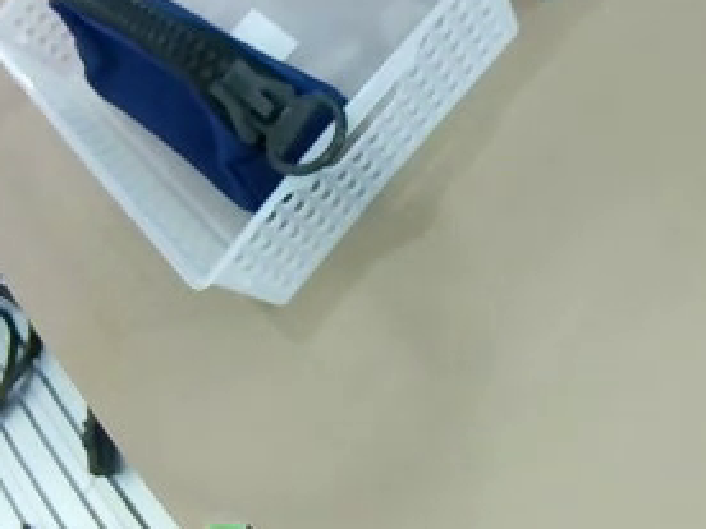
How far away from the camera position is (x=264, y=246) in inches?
17.13

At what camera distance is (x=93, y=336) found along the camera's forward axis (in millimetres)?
540

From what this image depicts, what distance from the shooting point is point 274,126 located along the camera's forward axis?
0.419m

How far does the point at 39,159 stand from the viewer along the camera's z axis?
615mm

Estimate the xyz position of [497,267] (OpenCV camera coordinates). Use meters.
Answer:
(0.068, 0.001, 0.437)

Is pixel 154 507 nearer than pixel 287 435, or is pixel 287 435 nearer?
pixel 287 435

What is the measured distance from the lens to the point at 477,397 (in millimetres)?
421

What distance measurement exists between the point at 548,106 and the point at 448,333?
12.4 centimetres

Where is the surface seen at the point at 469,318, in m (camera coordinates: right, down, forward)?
(0.054, 0.025, 0.435)

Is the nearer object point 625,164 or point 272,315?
point 625,164

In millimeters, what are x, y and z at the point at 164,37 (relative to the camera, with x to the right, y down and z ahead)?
(-97, -114, 456)

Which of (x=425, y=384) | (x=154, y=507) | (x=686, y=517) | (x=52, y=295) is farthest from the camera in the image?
(x=154, y=507)

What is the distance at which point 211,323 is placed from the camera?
50.3 centimetres

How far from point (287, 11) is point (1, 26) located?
0.636ft

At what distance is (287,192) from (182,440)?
0.513 ft

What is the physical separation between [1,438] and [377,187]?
45.1 cm

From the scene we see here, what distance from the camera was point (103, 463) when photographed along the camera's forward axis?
0.667 meters

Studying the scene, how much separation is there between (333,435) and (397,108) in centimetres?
16.0

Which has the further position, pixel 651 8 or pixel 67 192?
pixel 67 192

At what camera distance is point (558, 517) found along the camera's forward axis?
1.266 feet

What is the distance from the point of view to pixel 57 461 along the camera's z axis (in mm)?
705

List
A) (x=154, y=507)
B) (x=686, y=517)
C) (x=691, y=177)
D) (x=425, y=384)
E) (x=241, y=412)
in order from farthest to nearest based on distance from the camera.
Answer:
(x=154, y=507) > (x=241, y=412) > (x=425, y=384) > (x=691, y=177) > (x=686, y=517)

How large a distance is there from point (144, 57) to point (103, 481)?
1.150 ft
